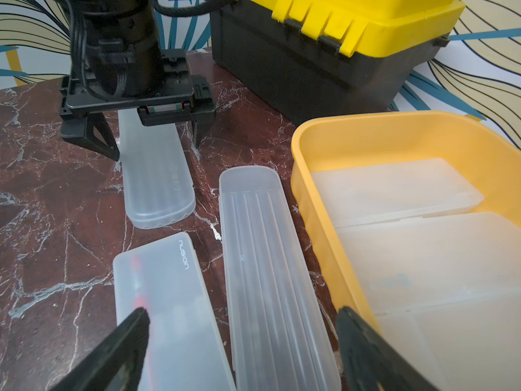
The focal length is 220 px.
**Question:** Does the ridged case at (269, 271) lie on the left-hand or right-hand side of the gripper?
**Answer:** right

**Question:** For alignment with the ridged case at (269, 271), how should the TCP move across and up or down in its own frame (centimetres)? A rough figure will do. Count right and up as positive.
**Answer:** [2, -6]

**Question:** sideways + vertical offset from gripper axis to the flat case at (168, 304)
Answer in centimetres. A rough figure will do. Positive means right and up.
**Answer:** [-6, -7]

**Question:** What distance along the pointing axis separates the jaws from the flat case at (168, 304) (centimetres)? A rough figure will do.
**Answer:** 6

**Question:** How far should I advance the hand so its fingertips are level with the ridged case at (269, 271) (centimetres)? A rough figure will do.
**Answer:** 9

